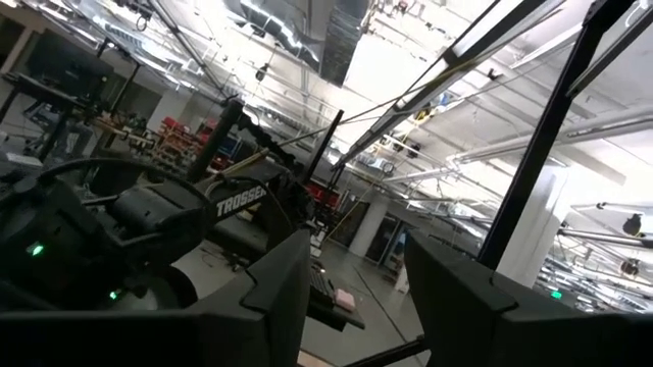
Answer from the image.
Please report the distance between the lens and the small green light at 37,250. (in cm)
21.2

Please report the left/right offset of the small green light at 37,250 from the gripper. (in cm) Use signs: + is left.
20.1

